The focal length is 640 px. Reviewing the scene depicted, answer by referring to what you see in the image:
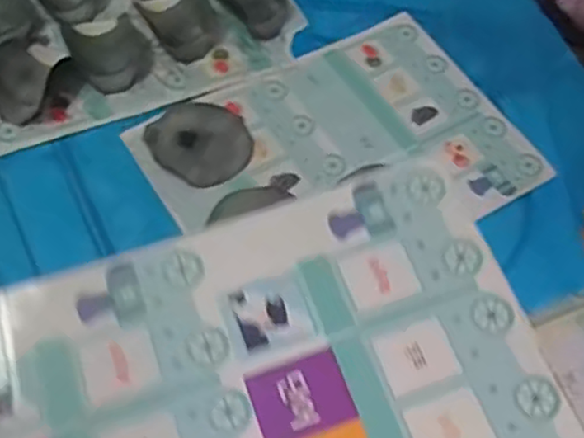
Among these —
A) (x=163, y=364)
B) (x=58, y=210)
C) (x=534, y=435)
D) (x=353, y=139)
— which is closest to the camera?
(x=534, y=435)

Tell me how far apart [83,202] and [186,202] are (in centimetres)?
14.5

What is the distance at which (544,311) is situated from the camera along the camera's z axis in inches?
34.11

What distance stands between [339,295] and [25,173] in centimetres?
57.0

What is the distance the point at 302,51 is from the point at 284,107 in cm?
13.9

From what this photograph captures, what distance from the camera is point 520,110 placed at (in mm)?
1090

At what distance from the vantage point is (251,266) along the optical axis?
63.6cm

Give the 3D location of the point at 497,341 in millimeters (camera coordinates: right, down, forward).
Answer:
(191, 114, 582)

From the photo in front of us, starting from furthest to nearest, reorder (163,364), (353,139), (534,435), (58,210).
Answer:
(353,139) > (58,210) > (163,364) > (534,435)

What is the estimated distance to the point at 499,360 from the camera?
22.51 inches

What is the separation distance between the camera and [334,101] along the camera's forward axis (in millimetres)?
1056

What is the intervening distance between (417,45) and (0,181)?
717 mm

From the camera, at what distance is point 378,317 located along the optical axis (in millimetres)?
603

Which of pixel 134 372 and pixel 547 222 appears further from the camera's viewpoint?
pixel 547 222

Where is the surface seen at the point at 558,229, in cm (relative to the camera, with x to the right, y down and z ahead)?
(39.6, 1.9, 95.6)

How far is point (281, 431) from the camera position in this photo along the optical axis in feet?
1.821

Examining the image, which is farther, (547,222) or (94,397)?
(547,222)

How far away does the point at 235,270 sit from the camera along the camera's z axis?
2.077 feet

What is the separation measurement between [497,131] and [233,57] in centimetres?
44.7

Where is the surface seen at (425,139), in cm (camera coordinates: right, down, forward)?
(21.0, -12.1, 103.2)

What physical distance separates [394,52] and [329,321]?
2.204 ft

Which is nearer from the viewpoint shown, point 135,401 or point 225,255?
point 135,401

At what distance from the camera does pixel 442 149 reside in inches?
40.25
